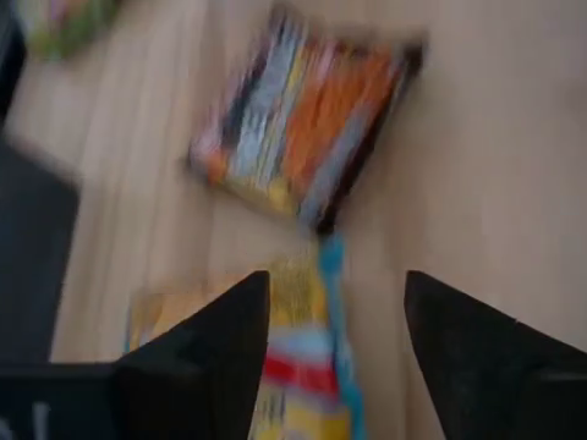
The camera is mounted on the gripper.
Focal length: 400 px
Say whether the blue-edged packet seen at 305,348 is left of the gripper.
yes
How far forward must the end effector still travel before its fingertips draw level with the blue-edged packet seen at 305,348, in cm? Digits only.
4.3
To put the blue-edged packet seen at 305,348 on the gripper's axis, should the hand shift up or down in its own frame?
down
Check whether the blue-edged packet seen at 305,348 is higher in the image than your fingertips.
no
